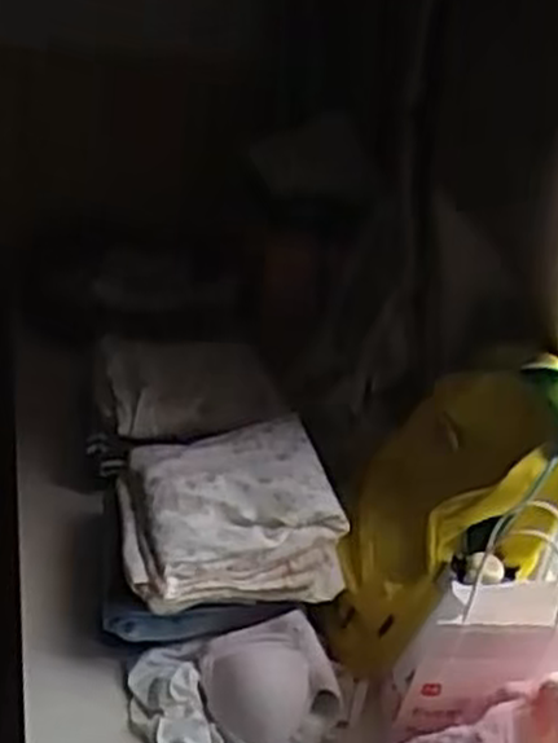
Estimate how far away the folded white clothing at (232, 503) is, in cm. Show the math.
Opposite edges: (118, 516), (346, 516)
Physical size ≈ 27.4 cm
Apparent size = 346 − 118 = 228 px
Focal length ≈ 1030 px
Distance = focal length × physical size / apparent size = 1030 × 27.4 / 228 = 123.8 cm
